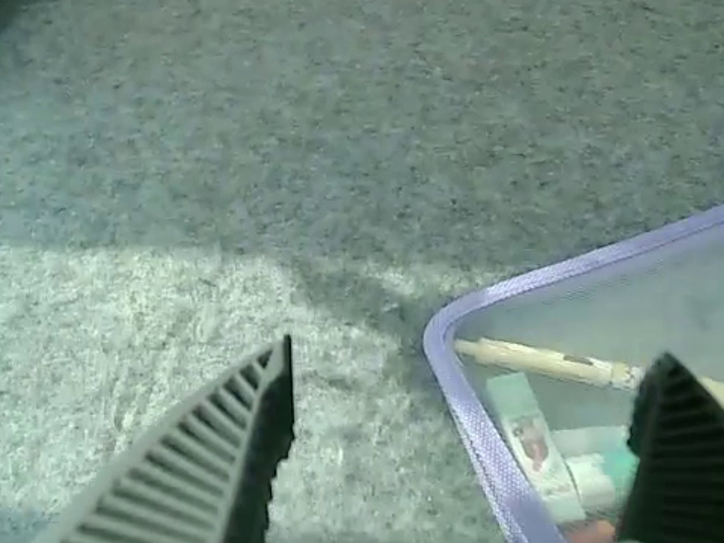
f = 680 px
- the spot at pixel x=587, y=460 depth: 253 mm.
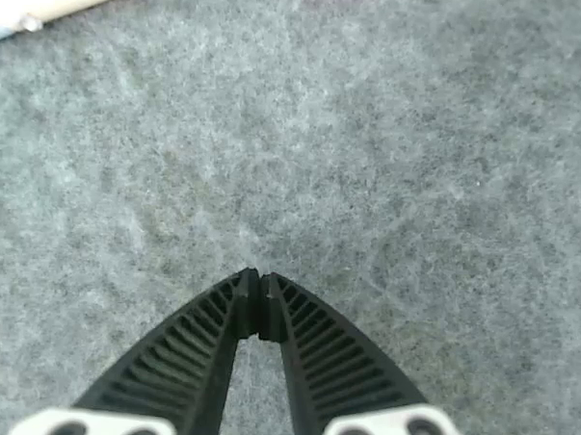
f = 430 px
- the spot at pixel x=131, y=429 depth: 71 mm.
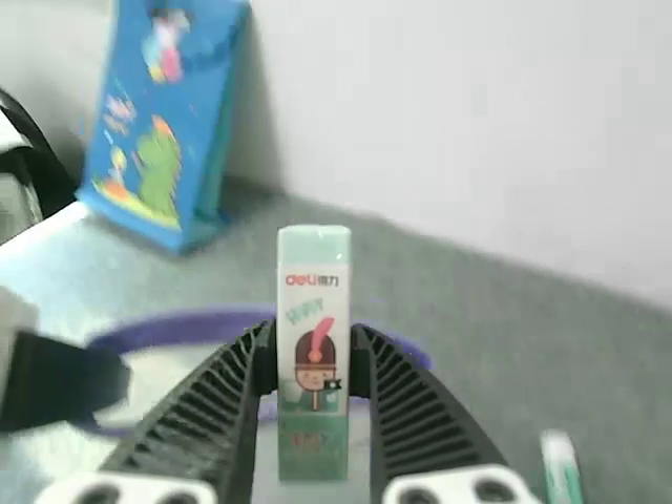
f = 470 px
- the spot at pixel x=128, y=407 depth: 383 mm.
